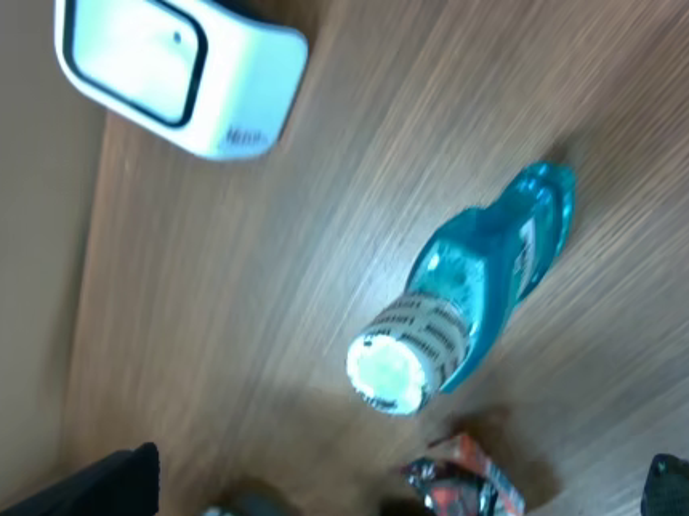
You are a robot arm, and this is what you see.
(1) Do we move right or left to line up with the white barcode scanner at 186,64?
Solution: left
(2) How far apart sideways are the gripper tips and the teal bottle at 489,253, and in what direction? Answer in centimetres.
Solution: right 3.3 cm
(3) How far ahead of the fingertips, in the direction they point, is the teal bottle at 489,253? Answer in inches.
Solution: roughly 3.9 in
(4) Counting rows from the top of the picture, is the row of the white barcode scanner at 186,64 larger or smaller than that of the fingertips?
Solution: smaller
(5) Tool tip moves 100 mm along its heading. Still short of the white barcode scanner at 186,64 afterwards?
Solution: yes
